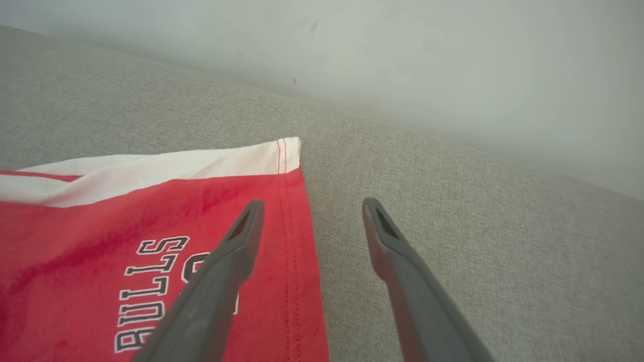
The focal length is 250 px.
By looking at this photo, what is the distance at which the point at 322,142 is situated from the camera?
0.211 metres

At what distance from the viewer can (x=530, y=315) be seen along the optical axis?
145 mm

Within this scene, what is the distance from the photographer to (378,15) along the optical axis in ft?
0.909

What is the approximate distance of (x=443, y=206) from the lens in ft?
0.597

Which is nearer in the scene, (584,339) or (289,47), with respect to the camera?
(584,339)

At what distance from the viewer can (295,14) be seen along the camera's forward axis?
0.302 m

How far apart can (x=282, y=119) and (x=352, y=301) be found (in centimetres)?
16.4

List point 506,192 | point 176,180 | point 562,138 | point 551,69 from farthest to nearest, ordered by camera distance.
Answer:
point 562,138, point 551,69, point 506,192, point 176,180

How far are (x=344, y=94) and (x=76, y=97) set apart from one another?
0.315 meters

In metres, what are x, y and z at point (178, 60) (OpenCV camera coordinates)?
(-0.245, -0.238, 0.410)

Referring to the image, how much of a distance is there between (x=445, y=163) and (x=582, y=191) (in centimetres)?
11.9

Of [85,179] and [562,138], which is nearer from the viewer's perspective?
[85,179]

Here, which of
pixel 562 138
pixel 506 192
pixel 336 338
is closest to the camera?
pixel 336 338

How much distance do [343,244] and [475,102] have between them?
29.6 centimetres

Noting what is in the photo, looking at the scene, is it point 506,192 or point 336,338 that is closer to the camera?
point 336,338

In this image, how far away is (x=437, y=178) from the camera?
0.641 ft

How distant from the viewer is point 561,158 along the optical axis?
350 mm

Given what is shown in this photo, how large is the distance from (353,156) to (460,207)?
9.0 centimetres

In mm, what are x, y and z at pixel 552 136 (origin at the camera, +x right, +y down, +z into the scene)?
(315, -88, 328)

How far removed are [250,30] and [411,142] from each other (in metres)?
0.282

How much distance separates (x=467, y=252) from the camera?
16.4 cm

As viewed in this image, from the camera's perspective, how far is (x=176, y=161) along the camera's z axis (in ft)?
0.569

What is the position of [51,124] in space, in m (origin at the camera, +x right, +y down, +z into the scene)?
(-0.241, -0.067, 0.206)
